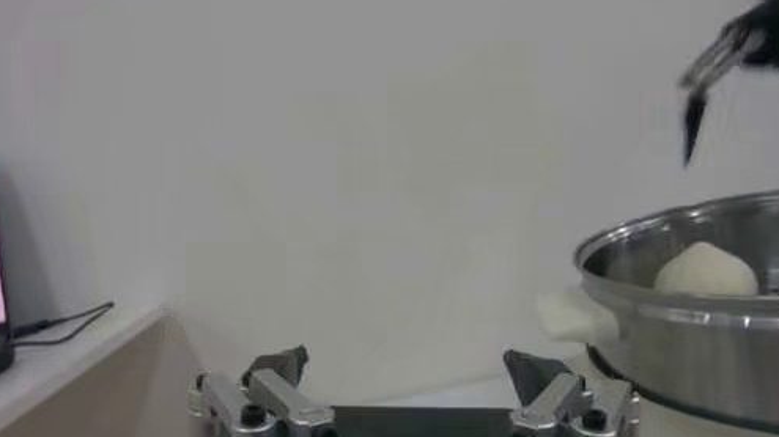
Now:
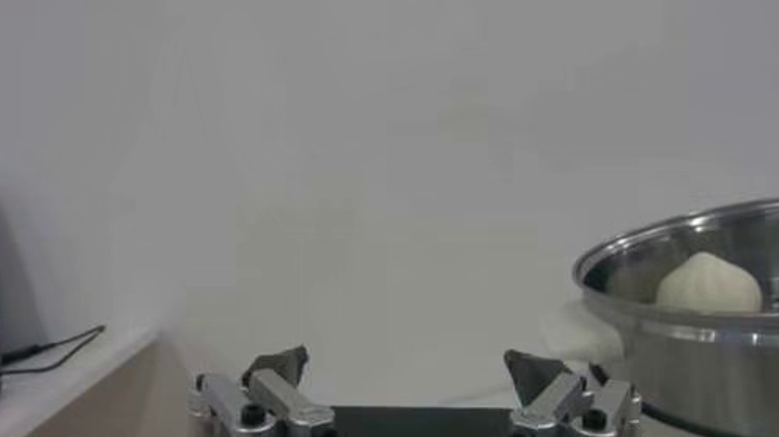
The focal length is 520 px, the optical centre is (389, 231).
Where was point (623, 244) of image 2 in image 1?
[624, 232]
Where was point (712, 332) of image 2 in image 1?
[706, 315]
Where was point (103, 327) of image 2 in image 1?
[112, 304]
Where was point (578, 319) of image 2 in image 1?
[576, 303]
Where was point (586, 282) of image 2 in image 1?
[586, 266]
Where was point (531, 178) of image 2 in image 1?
[535, 167]
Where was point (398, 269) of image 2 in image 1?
[402, 254]
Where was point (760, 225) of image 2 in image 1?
[759, 217]
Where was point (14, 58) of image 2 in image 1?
[28, 37]
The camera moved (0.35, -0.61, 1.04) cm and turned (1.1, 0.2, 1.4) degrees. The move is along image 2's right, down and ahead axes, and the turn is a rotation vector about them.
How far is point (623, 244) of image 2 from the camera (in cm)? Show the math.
In image 1: (624, 232)
Lens distortion: small
Without the rotation = (624, 232) rotated by (-1.1, -0.2, -1.4) degrees = (622, 236)
Disparity in y = 236 - 244 = -8 px, too small to triangulate
Estimated depth ≈ 45.8 cm
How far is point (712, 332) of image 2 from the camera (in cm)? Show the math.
In image 1: (706, 315)
Lens distortion: small
Without the rotation = (706, 315) rotated by (-1.1, -0.2, -1.4) degrees = (707, 317)
Disparity in y = 317 - 332 = -15 px
Pixels from centre = 317 - 231 = 86 px
Depth = (focal length × move down - pixels from centre × move ahead) / disparity = (520 × (-0.61) - 86 × 1.04) / (-15) = (-317.2 - 89.44) / (-15) = -406.64 / (-15) = 27.1 cm
